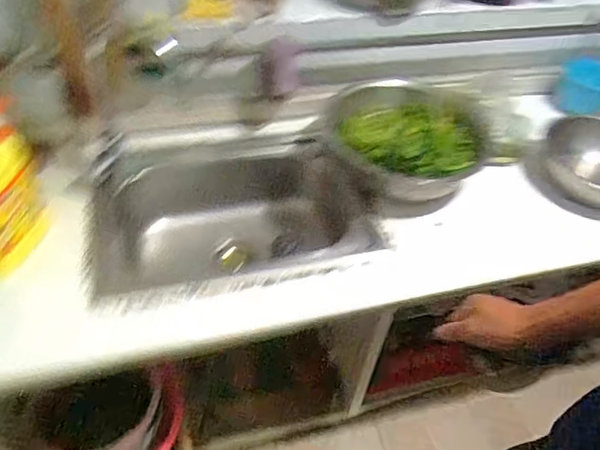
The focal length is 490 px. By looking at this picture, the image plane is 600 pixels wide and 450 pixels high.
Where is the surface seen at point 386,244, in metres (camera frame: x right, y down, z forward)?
(0.162, 0.037, 0.923)

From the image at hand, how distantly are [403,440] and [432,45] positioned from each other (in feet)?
3.498

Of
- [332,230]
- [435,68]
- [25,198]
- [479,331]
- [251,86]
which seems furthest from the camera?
[435,68]

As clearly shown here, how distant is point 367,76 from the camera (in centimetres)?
115.3

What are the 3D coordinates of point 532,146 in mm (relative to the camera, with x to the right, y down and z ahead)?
(522, -176, 1104)

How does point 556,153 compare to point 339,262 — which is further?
point 556,153

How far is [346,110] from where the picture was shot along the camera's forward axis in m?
1.136

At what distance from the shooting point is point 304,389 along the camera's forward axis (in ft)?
4.513

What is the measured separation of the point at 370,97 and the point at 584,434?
0.787 meters

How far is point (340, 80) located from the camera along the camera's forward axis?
1154 millimetres

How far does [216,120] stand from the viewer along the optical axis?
44.37 inches

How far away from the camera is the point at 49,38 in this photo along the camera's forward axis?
87.9 cm

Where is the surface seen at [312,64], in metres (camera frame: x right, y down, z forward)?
(0.026, -0.347, 1.064)

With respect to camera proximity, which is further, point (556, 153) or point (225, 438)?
point (225, 438)

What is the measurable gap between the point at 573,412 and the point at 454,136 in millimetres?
600

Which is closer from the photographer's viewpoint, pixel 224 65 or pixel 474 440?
pixel 224 65

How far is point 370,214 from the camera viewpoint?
0.955 m

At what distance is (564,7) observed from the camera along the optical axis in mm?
1246

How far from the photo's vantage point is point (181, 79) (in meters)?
1.017

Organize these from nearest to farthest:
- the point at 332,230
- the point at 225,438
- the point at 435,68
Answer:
1. the point at 332,230
2. the point at 435,68
3. the point at 225,438

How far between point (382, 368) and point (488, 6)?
973mm

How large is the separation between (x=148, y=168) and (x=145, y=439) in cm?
58.4

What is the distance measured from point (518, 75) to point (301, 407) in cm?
106.5
